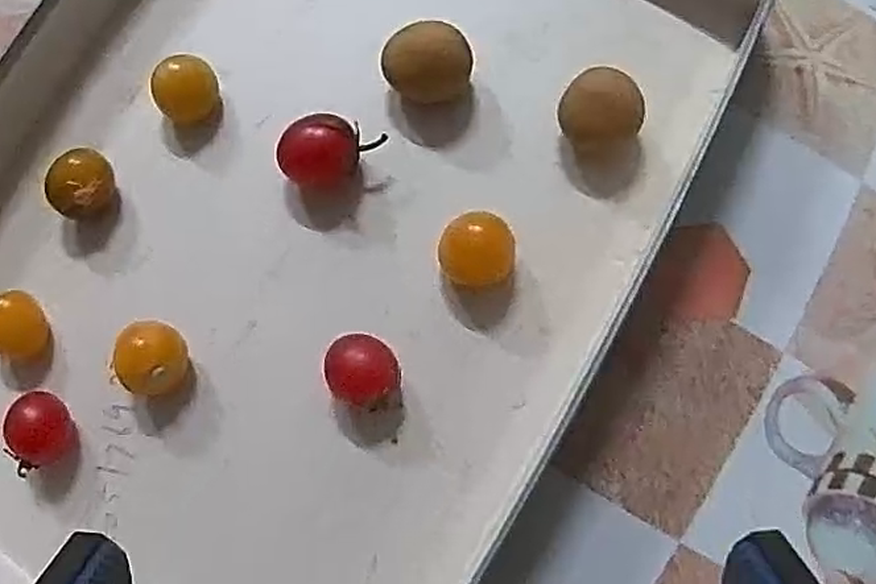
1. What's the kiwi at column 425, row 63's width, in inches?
Roughly 1.1 inches.
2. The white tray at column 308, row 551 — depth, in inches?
Roughly 8.8 inches.
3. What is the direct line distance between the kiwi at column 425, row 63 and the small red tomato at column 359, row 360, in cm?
Roughly 8.7 centimetres.
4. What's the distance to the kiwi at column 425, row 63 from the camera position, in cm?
Roughly 22.7 centimetres.
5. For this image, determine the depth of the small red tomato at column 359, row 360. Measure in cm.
Roughly 21.7 centimetres.
